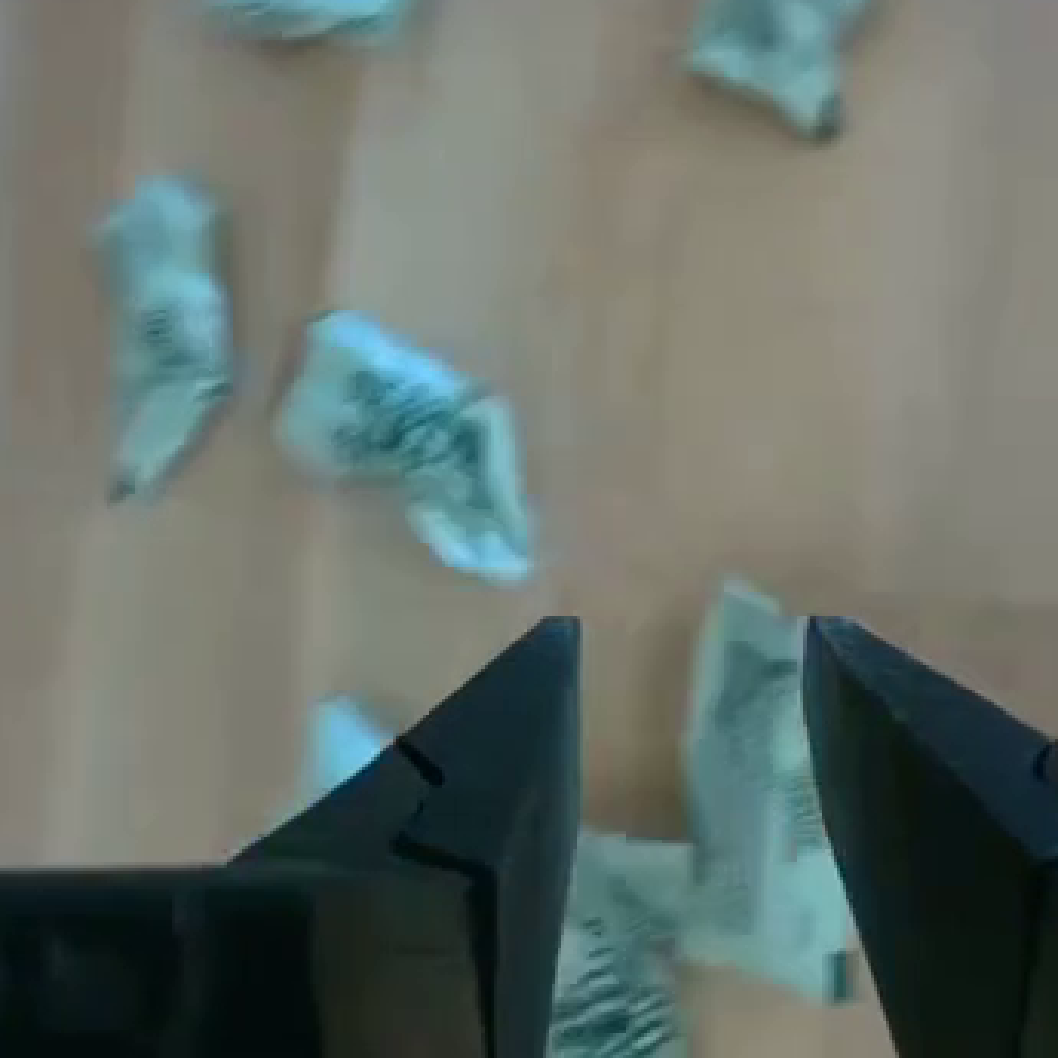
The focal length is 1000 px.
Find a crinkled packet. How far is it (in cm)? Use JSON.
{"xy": [157, 231], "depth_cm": 16.6}
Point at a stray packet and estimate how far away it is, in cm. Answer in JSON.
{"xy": [786, 1], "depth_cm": 15.1}
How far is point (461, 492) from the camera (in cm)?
15.2
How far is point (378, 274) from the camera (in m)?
0.167
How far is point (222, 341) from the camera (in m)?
0.167
